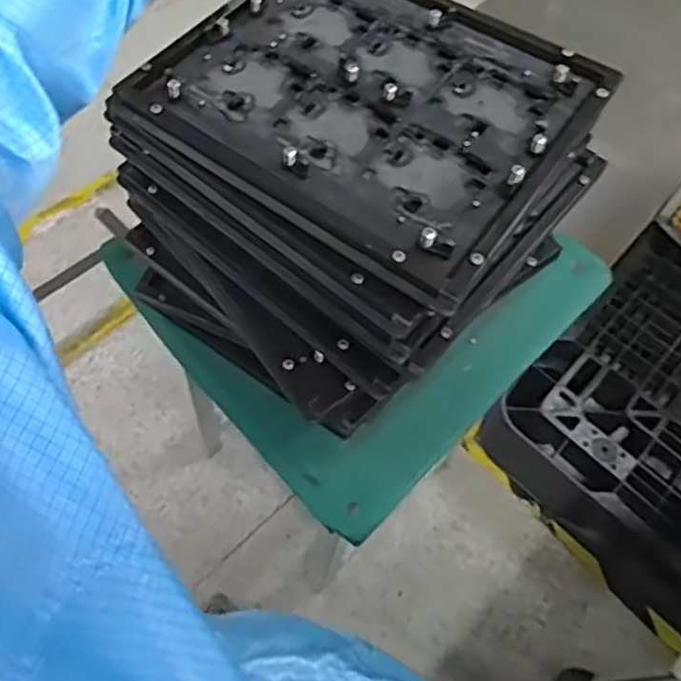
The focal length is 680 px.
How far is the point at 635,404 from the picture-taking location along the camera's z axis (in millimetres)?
1126

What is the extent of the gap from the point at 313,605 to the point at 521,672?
301mm

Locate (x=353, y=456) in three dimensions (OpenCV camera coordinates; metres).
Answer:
(0.007, 0.091, 0.590)

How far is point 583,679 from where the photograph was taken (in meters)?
1.043

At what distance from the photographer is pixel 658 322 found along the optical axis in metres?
1.204

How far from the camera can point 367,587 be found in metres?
1.095

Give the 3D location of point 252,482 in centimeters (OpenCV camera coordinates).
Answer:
(-14.9, 22.2, 114.7)

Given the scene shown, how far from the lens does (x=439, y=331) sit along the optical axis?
0.441 m

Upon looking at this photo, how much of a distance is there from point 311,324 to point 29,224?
3.515 ft

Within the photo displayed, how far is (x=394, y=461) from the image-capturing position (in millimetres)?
592

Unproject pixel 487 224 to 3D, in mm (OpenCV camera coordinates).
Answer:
(86, -71, 412)

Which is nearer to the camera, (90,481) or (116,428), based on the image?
(90,481)

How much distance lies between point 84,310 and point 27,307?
1061 millimetres

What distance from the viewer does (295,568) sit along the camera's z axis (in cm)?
110.2

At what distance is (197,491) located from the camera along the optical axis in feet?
3.754

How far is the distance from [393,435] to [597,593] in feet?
2.292

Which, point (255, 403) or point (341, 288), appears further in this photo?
point (255, 403)

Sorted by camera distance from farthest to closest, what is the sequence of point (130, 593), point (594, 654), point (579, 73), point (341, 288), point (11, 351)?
point (594, 654), point (579, 73), point (341, 288), point (130, 593), point (11, 351)

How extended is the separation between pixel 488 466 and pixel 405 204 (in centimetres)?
84.4

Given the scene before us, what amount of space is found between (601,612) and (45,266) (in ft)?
3.615

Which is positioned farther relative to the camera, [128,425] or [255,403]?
[128,425]

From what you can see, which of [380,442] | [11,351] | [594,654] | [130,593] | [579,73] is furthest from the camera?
[594,654]

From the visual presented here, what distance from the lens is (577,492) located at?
1.157 meters
